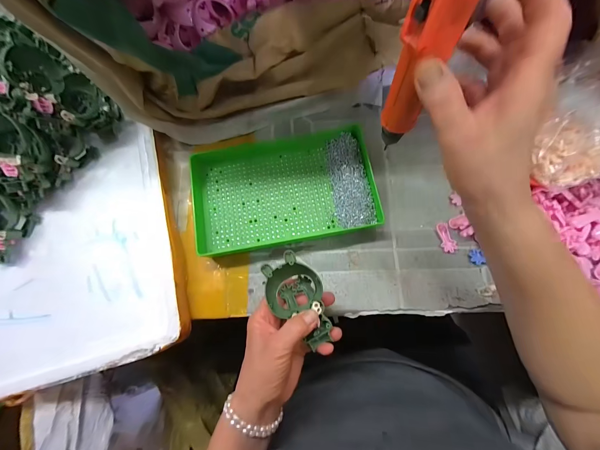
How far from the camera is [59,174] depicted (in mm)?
377

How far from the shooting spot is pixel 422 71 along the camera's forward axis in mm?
167

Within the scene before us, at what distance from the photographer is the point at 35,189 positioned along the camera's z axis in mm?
354

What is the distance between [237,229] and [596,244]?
0.450 m

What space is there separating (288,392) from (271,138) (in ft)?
1.125

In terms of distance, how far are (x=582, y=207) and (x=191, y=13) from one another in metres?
0.579

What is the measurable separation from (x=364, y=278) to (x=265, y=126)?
0.894 feet

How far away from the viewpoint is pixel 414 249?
0.355 metres

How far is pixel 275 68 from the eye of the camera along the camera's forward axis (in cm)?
38.1

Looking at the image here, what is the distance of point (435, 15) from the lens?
0.153m

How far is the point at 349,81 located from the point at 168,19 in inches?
10.95

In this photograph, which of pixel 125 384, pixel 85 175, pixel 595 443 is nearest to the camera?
pixel 595 443

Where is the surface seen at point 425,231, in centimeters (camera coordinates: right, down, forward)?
(17.1, 0.8, 36.1)

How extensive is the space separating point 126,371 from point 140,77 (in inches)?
18.59

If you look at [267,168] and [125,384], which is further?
[125,384]

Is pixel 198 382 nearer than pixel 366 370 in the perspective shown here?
No

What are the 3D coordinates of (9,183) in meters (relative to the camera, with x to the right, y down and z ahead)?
(-0.365, -0.052, 0.332)

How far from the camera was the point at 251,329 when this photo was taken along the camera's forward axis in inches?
11.42

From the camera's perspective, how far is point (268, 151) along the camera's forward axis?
0.402 metres

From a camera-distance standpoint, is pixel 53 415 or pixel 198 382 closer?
pixel 53 415

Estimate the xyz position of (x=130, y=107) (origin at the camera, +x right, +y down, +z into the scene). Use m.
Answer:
(-0.223, -0.154, 0.348)

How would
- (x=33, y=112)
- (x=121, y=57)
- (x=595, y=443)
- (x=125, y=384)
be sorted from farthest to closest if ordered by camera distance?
(x=125, y=384) → (x=33, y=112) → (x=121, y=57) → (x=595, y=443)

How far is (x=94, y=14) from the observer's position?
25.5 centimetres
